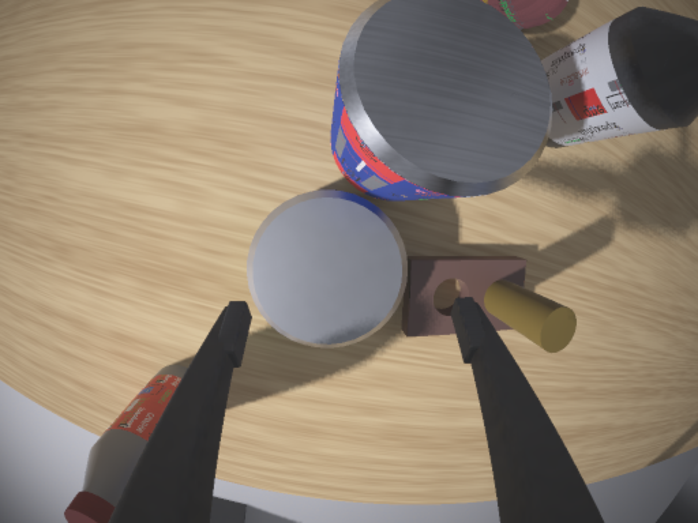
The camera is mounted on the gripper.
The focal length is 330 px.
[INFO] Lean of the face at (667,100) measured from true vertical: 30 degrees
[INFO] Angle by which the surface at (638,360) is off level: 0 degrees
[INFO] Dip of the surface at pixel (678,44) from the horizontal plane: 59 degrees
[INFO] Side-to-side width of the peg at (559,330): 0.9 inches
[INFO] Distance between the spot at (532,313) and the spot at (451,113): 4.3 inches
